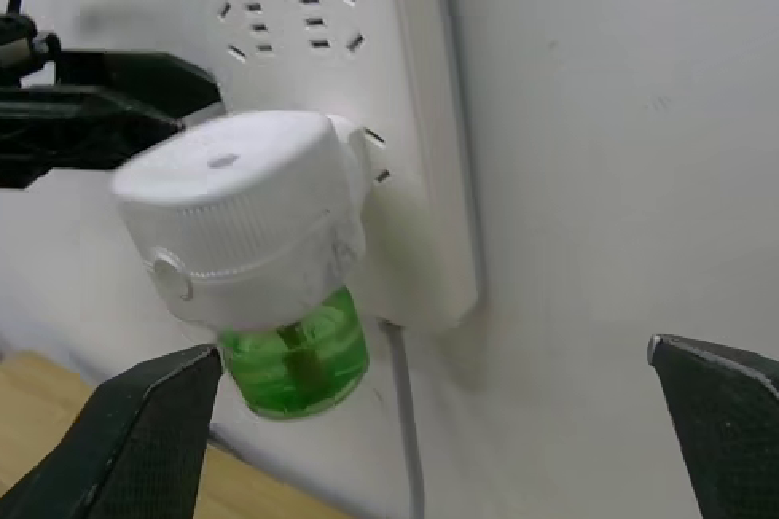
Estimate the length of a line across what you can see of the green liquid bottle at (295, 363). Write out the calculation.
Actual size: about 4.1 cm
Edges: (238, 386), (364, 337)
Size in pixels = sqrt((364 - 238)^2 + (386 - 337)^2) = 135 px
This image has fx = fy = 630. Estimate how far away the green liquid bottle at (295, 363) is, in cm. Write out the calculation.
Distance = focal length * actual size / size in pixels = 630 * 4.1 / 135 = 19.1 cm
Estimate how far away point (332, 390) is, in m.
0.187
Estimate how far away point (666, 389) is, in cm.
10.0
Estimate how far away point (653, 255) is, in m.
0.193
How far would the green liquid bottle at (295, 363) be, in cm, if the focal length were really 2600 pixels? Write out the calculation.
Distance = focal length * actual size / size in pixels = 2600 * 4.1 / 135 = 79.0 cm
